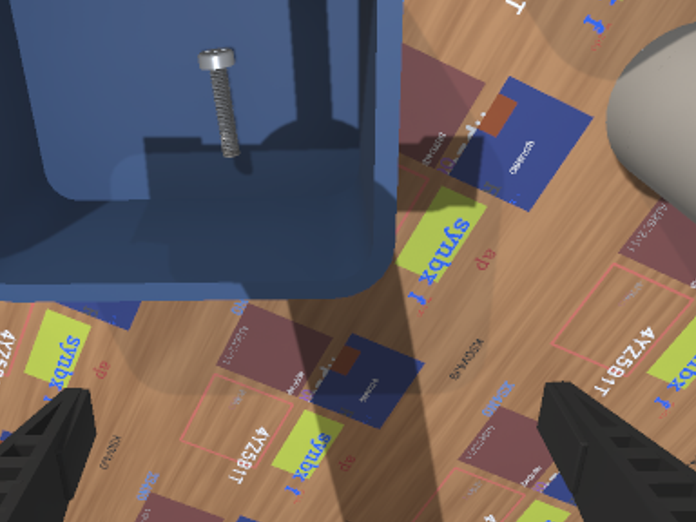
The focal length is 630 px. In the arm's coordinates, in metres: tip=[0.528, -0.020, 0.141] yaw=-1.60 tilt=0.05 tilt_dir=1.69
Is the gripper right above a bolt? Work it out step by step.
Bolt: at (222, 95)
Where the gripper would land: (316, 129)
Offset right in the picture: about -0.041 m
Offset up in the picture: about 0.019 m
Picture right, in the arm's axes = (cos(yaw), sin(yaw)) = (cos(-1.60), sin(-1.60)) = (-0.029, -1.000)
Picture up, in the arm's axes = (-sin(yaw), cos(yaw)) = (1.000, -0.029)
Move = offset right * picture right + offset up * picture up = -0.041 * (-0.029, -1.000) + 0.019 * (1.000, -0.029) = (0.020, 0.040) m
Goal = tip + move = (0.528, -0.020) + (0.020, 0.040) = (0.548, 0.020) m
Length of the move = sqrt(0.020^2 + 0.040^2) = 0.045 m
Lined up (within 0.02 m)? 0.045 >= 0.02, so no
